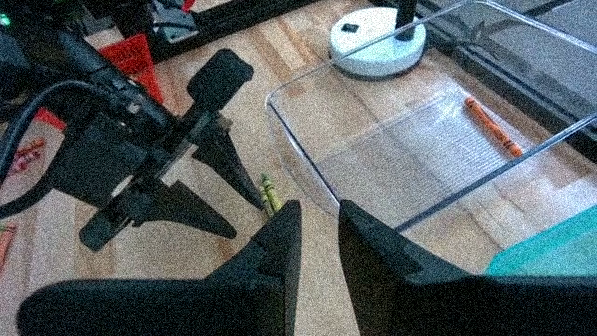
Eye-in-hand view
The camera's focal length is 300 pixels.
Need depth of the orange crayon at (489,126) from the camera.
approximately 31 cm
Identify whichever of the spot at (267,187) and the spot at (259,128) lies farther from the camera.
the spot at (259,128)
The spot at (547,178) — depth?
approximately 28 cm
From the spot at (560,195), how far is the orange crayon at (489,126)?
approximately 9 cm
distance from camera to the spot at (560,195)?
approximately 27 cm
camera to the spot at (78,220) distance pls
approximately 33 cm
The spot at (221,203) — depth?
approximately 32 cm
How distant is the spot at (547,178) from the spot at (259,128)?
approximately 30 cm
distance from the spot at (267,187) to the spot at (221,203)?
approximately 5 cm
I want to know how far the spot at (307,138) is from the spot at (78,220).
approximately 27 cm
